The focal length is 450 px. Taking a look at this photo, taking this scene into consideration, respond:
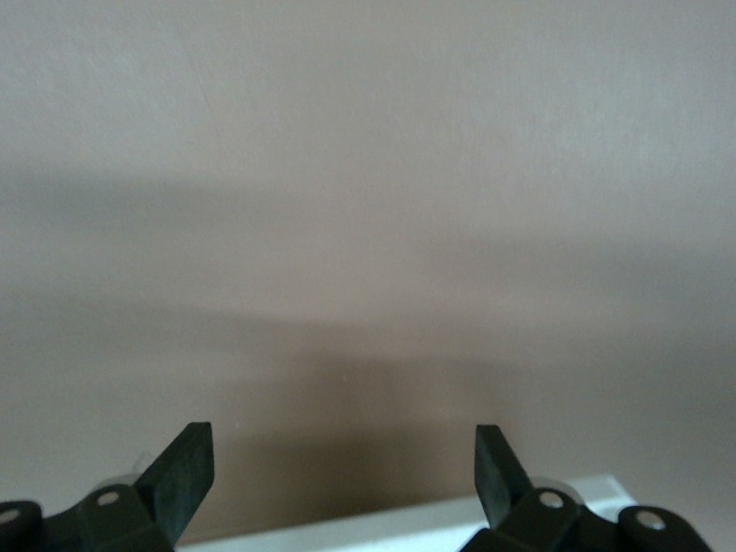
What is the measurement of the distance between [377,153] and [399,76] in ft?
0.140

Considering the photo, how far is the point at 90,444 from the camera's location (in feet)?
0.999

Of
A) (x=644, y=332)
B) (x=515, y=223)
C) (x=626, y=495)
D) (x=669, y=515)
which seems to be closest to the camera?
(x=669, y=515)

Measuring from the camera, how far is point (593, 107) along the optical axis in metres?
0.251

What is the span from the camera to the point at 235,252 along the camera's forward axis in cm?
27.0

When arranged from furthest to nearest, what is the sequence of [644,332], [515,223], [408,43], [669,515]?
[644,332]
[515,223]
[408,43]
[669,515]

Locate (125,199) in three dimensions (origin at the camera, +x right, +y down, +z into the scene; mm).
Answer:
(-144, -48, 260)

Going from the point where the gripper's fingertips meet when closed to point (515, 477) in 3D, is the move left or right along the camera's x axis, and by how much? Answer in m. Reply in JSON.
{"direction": "right", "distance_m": 0.049}

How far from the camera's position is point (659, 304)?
28.6 cm

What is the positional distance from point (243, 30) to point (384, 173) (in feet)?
0.351

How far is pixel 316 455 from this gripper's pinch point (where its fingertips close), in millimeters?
162

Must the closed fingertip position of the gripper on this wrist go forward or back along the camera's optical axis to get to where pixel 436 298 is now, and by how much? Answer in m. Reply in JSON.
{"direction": "forward", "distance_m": 0.117}

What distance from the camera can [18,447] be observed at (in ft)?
0.997

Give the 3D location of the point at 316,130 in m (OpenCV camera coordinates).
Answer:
(-0.031, -0.085, 0.252)

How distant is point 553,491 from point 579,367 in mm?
213

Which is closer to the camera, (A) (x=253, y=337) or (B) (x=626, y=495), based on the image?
(A) (x=253, y=337)

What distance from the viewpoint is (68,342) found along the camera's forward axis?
0.930 ft

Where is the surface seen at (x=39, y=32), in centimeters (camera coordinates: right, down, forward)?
(-17.6, -13.2, 23.6)

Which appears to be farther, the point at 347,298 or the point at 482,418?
the point at 482,418

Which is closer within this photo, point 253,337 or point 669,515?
point 669,515

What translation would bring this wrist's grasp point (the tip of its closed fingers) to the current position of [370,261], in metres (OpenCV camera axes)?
(0.010, -0.074, 0.109)

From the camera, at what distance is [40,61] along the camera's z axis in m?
0.239

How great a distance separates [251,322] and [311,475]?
122mm

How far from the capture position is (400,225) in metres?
0.267

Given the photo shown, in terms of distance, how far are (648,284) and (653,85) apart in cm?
11.8

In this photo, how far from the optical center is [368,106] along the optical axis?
9.79 inches

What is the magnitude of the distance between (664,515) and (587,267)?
20.4cm
